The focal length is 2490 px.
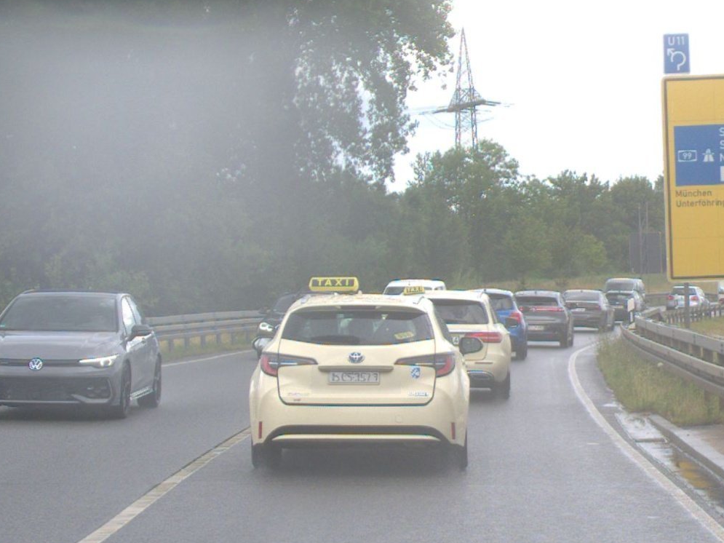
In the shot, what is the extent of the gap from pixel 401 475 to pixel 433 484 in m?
0.53

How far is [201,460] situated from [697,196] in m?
34.2

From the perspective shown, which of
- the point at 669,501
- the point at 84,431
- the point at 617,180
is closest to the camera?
the point at 669,501

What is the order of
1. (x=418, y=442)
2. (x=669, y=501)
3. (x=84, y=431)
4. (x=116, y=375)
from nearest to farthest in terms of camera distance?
1. (x=669, y=501)
2. (x=418, y=442)
3. (x=84, y=431)
4. (x=116, y=375)

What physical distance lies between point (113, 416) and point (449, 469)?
351 inches

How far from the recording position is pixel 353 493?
60.4 feet

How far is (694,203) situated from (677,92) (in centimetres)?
242

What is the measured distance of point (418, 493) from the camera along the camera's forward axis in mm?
18447

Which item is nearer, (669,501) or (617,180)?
(669,501)

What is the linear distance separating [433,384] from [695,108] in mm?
36091

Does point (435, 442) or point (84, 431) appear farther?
point (84, 431)

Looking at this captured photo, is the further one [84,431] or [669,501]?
[84,431]

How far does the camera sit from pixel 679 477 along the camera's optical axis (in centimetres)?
2017

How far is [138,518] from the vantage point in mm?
16253

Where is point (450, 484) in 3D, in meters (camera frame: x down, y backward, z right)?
(1.63, -19.21, 0.68)

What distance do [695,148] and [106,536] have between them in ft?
132

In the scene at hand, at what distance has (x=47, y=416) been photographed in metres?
28.5

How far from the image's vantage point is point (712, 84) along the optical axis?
178 ft

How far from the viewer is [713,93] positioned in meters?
54.3

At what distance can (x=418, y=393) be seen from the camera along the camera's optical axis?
753 inches

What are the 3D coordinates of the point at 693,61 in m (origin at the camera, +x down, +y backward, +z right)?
(-4.55, -54.36, 7.23)

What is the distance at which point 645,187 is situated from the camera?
54428mm

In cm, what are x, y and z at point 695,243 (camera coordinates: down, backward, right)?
(-61, -5441, 730)
